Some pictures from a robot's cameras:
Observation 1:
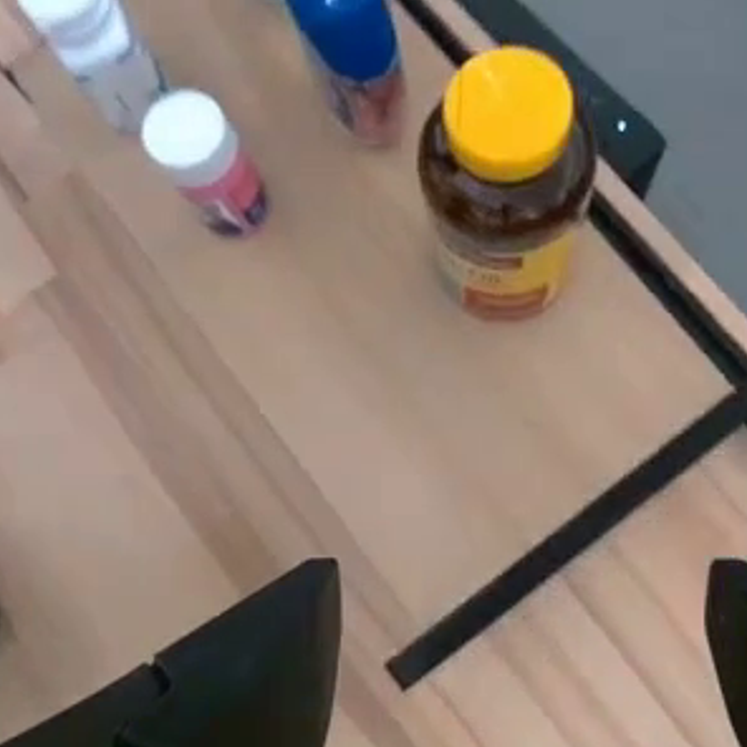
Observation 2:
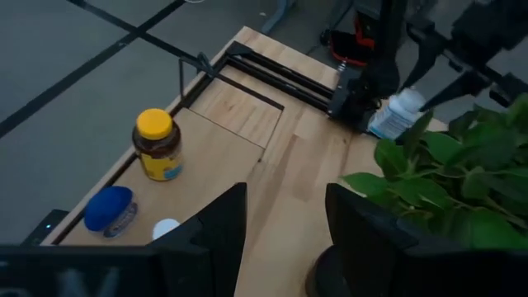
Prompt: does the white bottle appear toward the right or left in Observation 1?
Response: left

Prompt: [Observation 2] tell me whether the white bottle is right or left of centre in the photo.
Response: right

